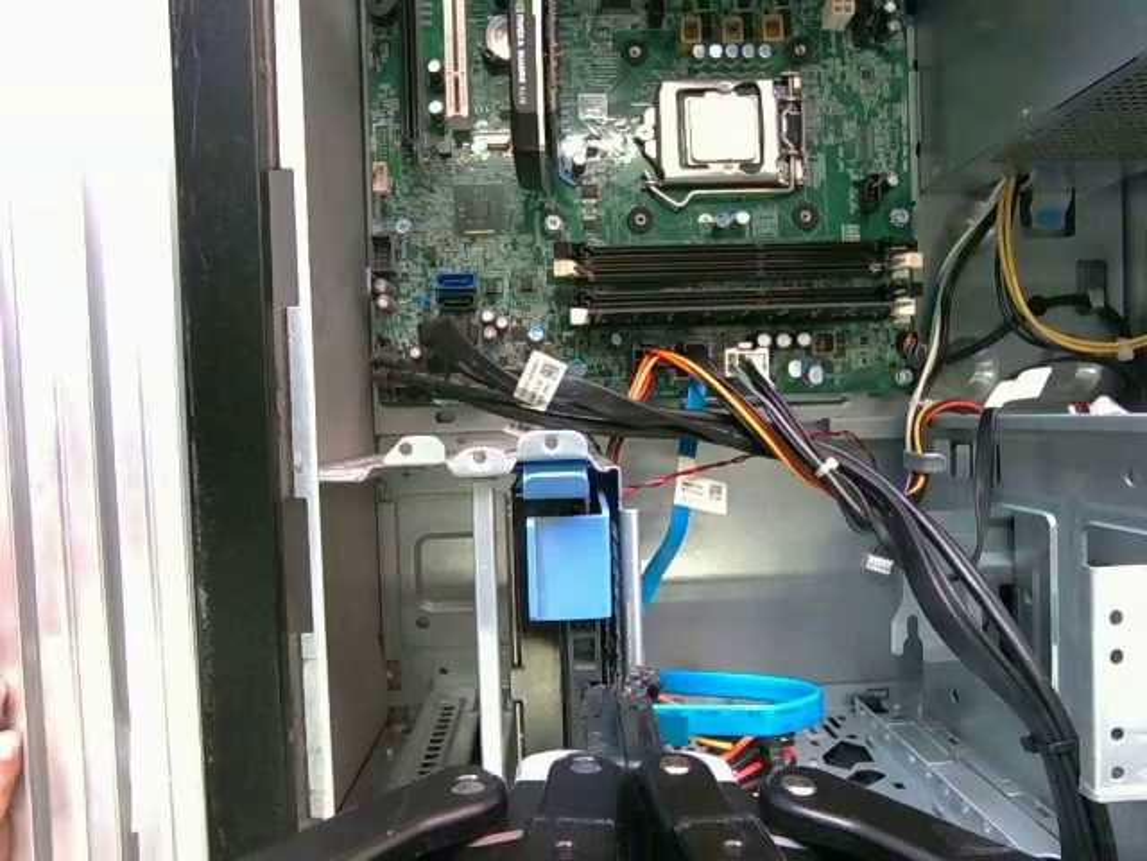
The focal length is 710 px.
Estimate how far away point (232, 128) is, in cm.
15.6
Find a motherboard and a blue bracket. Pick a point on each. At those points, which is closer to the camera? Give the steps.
Motherboard: at (612, 180), depth ≈ 31.5 cm
Blue bracket: at (785, 707), depth ≈ 18.2 cm
Comparison: 18.2 < 31.5
Closer to the camera: blue bracket
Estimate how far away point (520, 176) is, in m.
0.278
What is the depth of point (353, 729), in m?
0.262
